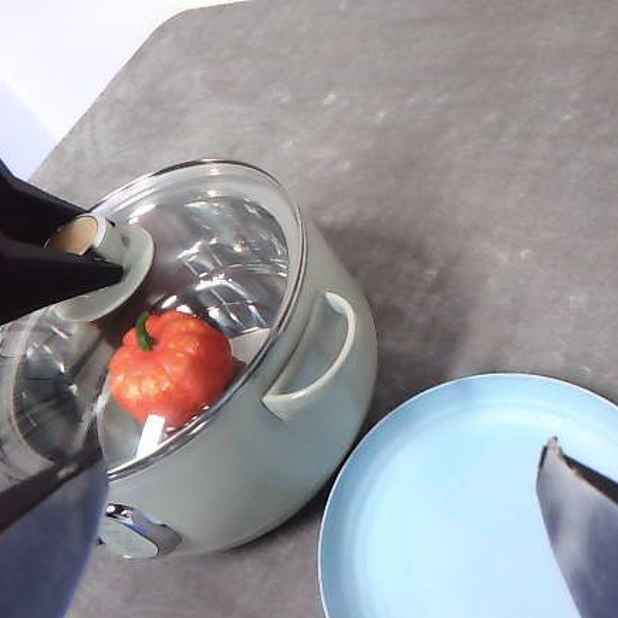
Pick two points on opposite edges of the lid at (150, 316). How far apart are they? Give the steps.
True size ~ 23.0 cm
Edges: (17, 475), (269, 176)
Size in the image = sqrt((269 - 17)**2 + (475 - 176)**2) = 391 px
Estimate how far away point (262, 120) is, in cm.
69.2
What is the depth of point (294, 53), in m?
0.739
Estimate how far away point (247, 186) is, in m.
0.420
